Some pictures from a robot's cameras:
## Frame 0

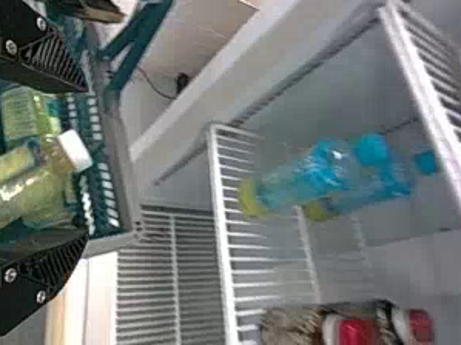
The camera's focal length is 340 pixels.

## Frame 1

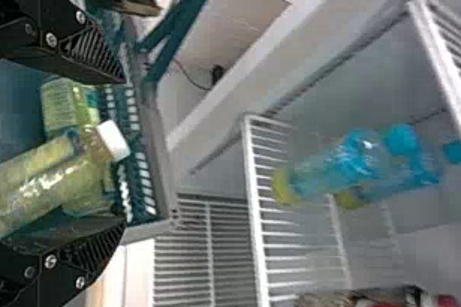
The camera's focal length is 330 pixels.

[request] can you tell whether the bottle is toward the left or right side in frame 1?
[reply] Right.
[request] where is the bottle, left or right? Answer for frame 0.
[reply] Right.
